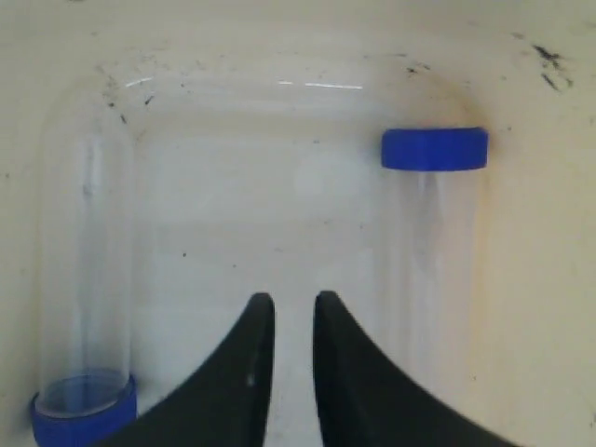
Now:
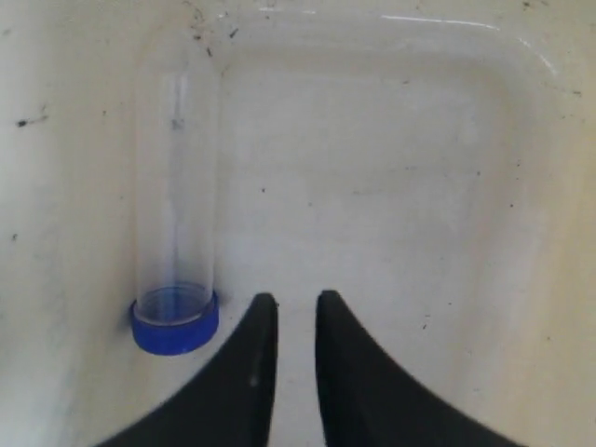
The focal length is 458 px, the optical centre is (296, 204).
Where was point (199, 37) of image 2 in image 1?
[113, 104]
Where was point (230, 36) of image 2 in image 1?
[145, 104]
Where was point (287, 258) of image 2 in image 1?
[211, 326]
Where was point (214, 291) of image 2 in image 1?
[131, 373]
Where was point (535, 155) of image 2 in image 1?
[435, 201]
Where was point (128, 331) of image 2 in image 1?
[29, 432]
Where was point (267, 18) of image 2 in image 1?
[182, 86]
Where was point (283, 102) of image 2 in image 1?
[201, 165]
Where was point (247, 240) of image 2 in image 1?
[167, 311]
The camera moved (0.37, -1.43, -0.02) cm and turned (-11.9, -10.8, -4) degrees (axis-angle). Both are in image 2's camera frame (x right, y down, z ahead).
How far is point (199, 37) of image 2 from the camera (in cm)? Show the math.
In image 1: (113, 104)
Lens distortion: small
With the camera's turn undone = (113, 104) rotated by (11.9, 10.8, 4) degrees = (209, -3)
Shift in y = -3 - 37 = -40 px
Pixels from centre = -3 - 204 = -207 px
Depth = (focal length * move down - pixels from centre * move ahead) / shift = (458 * (-1.43) - (-207) * (-0.02)) / (-40) = (-654.94 - 4.14) / (-40) = -659.08 / (-40) = 16.5 cm
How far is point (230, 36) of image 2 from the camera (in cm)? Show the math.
In image 1: (145, 104)
Lens distortion: small
With the camera's turn undone = (145, 104) rotated by (11.9, 10.8, 4) degrees = (240, -3)
Shift in y = -3 - 36 = -39 px
Pixels from centre = -3 - 204 = -207 px
Depth = (focal length * move down - pixels from centre * move ahead) / shift = (458 * (-1.43) - (-207) * (-0.02)) / (-39) = (-654.94 - 4.14) / (-39) = -659.08 / (-39) = 16.9 cm
